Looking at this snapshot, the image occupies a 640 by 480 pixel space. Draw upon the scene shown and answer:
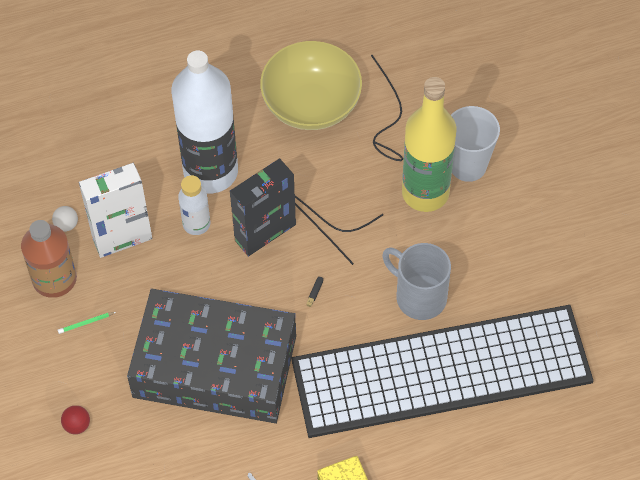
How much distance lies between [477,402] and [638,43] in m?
0.716

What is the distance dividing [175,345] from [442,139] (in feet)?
1.633

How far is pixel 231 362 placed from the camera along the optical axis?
8.558ft

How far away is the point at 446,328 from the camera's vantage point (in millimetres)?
2707

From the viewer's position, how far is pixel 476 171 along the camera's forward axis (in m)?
2.813

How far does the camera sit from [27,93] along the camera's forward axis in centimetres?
293.4

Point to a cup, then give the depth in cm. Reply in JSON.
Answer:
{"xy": [473, 142], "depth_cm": 285.1}

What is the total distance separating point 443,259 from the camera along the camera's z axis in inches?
105.64

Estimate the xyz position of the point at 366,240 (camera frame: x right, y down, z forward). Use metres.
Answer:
(0.073, 0.001, 2.797)

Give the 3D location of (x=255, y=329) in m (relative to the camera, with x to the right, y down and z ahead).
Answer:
(-0.095, 0.132, 2.634)

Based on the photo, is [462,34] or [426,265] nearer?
[426,265]

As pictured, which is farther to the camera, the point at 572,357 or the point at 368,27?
the point at 368,27

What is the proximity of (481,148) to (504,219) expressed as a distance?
0.408 ft

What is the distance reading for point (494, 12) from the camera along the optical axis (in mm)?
3004

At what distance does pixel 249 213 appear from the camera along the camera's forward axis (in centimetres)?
267.5

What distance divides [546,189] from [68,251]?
29.89 inches

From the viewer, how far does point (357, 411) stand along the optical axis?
2.639 m
